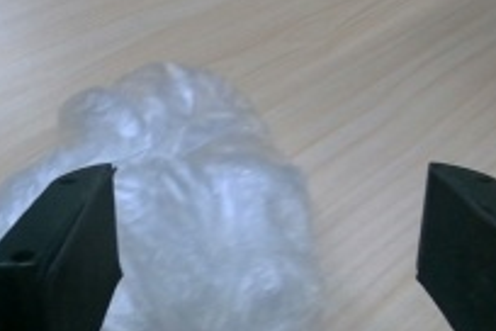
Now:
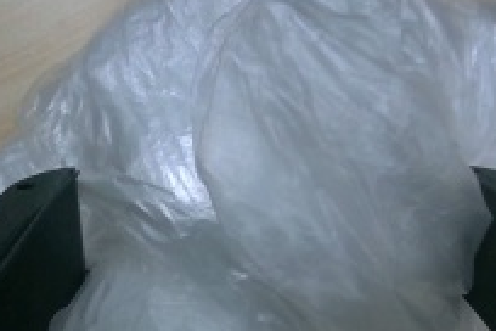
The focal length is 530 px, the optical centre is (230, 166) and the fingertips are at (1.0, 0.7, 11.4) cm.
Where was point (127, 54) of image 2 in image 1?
[11, 209]
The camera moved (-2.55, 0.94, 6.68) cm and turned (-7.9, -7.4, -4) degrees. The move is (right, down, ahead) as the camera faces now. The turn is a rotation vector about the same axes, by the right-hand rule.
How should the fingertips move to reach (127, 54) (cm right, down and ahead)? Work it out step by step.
Match in image 1: (11, 209)
Lens distortion: small
Corrected for the turn = (11, 209) rotated by (7.9, 7.4, 4) degrees = (88, 123)
Disparity in y = 123 − 54 = 69 px
Pixels from centre = 123 − 166 = -43 px
Depth = (focal length × move down − pixels from centre × move ahead) / disparity = (530 × 0.94 − (-43) × 6.68) / 69 = (498.2 − (-287.24)) / 69 = 785.44 / 69 = 11.4 cm
Right of the camera = (x − centre x) × depth / focal length = (127 − 230) × 11.4 / 530 = -2.2 cm
Down from the camera = (y − centre y) × depth / focal length = (54 − 166) × 11.4 / 530 = -2.4 cm
From the fingertips = (right, down, depth) − fingertips = (-2.2, -2.4, 11.4) − (1.0, 0.7, 11.4) = (-3.2, -3.1, 0.0) cm
Is that point where the fingertips would close? no
